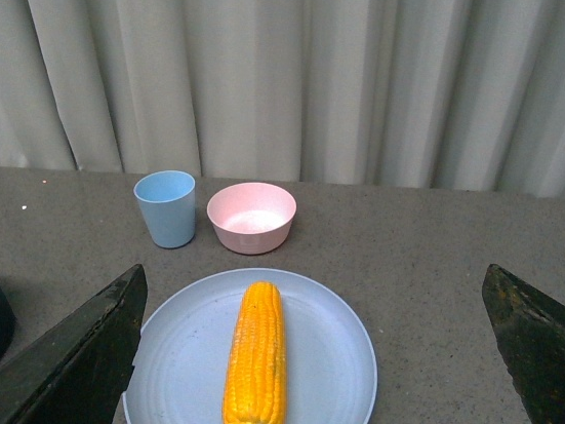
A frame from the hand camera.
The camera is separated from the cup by 22.5 inches.
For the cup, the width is 2.6 inches.
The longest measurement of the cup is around 4.1 inches.
